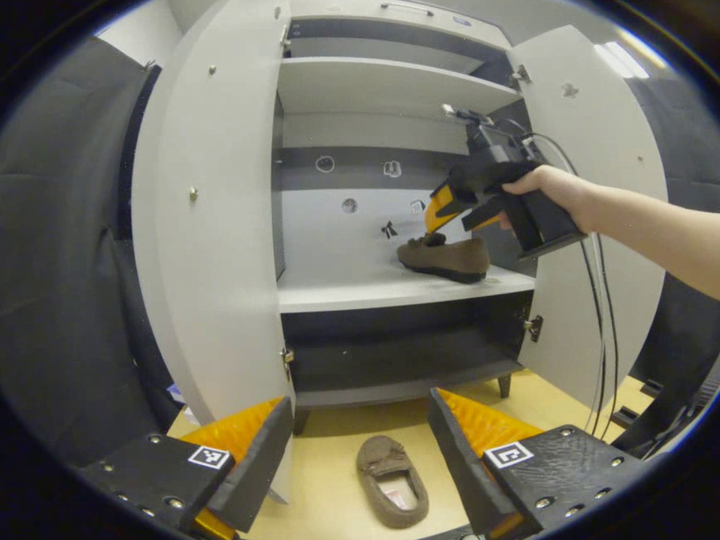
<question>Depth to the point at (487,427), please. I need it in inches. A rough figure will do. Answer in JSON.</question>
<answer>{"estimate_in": 3}</answer>
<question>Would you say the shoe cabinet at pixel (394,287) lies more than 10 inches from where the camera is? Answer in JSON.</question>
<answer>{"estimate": true}</answer>
